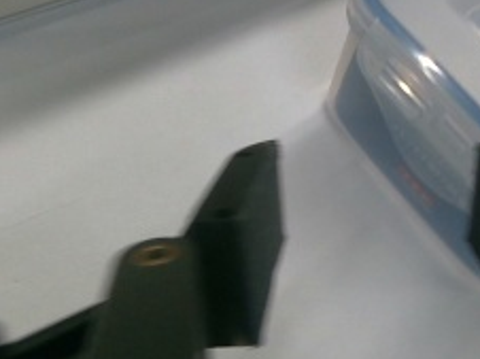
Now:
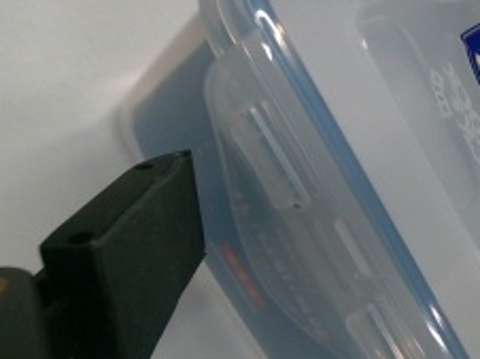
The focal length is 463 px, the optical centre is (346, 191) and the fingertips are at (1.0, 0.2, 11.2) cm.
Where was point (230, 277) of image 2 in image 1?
[409, 190]
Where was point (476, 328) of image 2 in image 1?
out of view
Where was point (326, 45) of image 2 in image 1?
[427, 14]
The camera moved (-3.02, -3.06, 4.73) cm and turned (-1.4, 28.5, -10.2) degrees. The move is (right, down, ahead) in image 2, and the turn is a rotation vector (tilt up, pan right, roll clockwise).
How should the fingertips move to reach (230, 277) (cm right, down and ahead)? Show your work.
In image 1: (409, 190)
Lens distortion: small
With the camera's turn undone = (409, 190) rotated by (1.4, -28.5, 10.2) degrees = (172, 168)
Parallax in y = 168 - 277 = -109 px
Pixels from centre = 168 - 191 = -23 px
Depth = (focal length · move down - pixels from centre · move ahead) / parallax = (463 · (-3.06) - (-23) · 4.73) / (-109) = (-1416.78 - (-108.79)) / (-109) = -1307.99 / (-109) = 12.0 cm
Right of the camera = (x - centre x) · depth / focal length = (230 - 346) · 12.0 / 463 = -3.0 cm
Down from the camera = (y - centre y) · depth / focal length = (277 - 191) · 12.0 / 463 = 2.2 cm
Offset = (right, down, depth) - fingertips = (-3.0, 2.2, 12.0) - (1.0, 0.2, 11.2) = (-4.0, 2.0, 0.8) cm
Would closing now pinch that exact spot? no
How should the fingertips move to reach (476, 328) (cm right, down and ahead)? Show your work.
In image 1: out of view, so can't triangulate
Depth ≈ 10.4 cm
Right of the camera = (x - centre x) · depth / focal length = (476 - 346) · 10.4 / 463 = 2.9 cm
Down from the camera = (y - centre y) · depth / focal length = (328 - 191) · 10.4 / 463 = 3.1 cm
Offset = (right, down, depth) - fingertips = (2.9, 3.1, 10.4) - (1.0, 0.2, 11.2) = (1.9, 2.9, -0.8) cm
Would closing now pinch that exact spot? no
